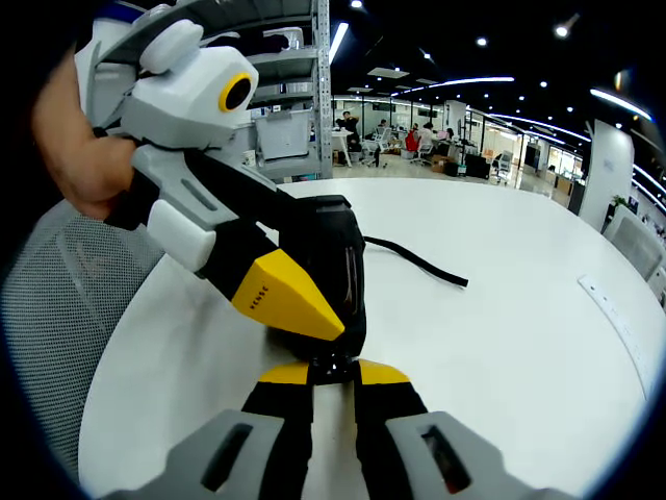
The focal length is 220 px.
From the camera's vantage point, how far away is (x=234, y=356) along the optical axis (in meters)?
0.127

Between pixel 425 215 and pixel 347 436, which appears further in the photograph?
pixel 425 215

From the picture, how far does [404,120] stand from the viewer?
5.001m

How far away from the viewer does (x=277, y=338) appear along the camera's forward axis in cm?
14.2

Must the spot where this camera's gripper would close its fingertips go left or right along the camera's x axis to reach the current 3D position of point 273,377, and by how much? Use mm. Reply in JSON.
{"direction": "left", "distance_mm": 32}

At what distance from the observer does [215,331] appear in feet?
0.470

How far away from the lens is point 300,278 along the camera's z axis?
9.2 centimetres

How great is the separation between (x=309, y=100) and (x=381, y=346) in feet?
7.534

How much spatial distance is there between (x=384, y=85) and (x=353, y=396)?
661.6 centimetres

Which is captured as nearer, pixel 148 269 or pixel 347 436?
pixel 347 436

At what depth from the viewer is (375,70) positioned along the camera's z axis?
3.773 metres

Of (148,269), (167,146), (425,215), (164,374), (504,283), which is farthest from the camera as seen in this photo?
(425,215)

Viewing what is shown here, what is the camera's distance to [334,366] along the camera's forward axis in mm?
109

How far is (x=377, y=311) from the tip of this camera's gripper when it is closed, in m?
0.049

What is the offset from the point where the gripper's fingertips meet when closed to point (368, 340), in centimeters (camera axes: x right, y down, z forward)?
(1.8, -0.6, 1.5)

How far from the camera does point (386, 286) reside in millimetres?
184

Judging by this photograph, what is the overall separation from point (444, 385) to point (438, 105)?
6714 mm

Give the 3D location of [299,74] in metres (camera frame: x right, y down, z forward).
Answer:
(-0.218, -1.061, 0.950)

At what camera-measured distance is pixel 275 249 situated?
9.3 cm

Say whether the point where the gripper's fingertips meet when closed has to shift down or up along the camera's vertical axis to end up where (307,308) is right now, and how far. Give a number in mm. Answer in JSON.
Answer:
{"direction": "up", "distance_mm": 40}

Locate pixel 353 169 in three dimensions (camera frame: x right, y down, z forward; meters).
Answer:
(0.312, -1.629, 3.897)

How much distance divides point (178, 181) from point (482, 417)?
0.671ft

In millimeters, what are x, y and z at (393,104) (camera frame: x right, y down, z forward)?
(1564, -4143, 4849)

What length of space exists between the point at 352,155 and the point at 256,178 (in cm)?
443.6

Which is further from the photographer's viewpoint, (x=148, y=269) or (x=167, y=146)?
(x=148, y=269)

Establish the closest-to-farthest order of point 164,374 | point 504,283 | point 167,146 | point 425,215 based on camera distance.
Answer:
point 167,146, point 164,374, point 504,283, point 425,215

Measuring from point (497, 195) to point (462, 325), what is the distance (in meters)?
0.490
